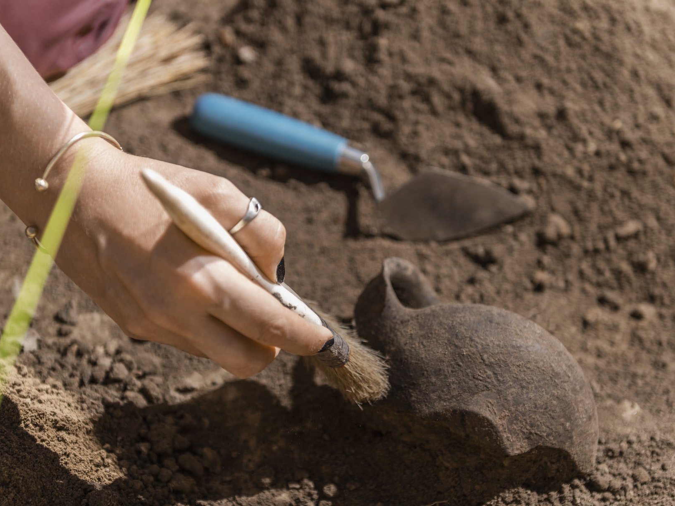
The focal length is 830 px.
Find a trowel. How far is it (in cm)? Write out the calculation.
Pixel: (333, 152)
Edges: (193, 107), (518, 217)
Apparent size = √((518 − 193)² + (217 − 107)²) = 343 px
Actual size ≈ 26.2 cm
Distance = focal length × actual size / apparent size = 830 × 26.2 / 343 = 63.4 cm
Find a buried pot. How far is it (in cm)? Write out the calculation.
Pixel: (477, 368)
Edges: (359, 296), (597, 441)
Apparent size = √((597 − 359)² + (441 − 296)²) = 279 px
Actual size ≈ 15.0 cm
Distance = focal length × actual size / apparent size = 830 × 15.0 / 279 = 44.6 cm
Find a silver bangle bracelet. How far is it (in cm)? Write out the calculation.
Pixel: (54, 159)
Edges: (25, 233), (92, 131)
Apparent size = √((92 − 25)² + (233 − 131)²) = 122 px
Actual size ≈ 6.0 cm
Distance = focal length × actual size / apparent size = 830 × 6.0 / 122 = 40.8 cm
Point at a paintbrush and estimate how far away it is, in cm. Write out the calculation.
Pixel: (343, 342)
Edges: (142, 171), (383, 394)
Apparent size = √((383 − 142)² + (394 − 171)²) = 328 px
Actual size ≈ 16.5 cm
Distance = focal length × actual size / apparent size = 830 × 16.5 / 328 = 41.8 cm
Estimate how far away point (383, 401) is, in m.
0.464
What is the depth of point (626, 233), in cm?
60.3
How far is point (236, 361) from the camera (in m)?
0.403
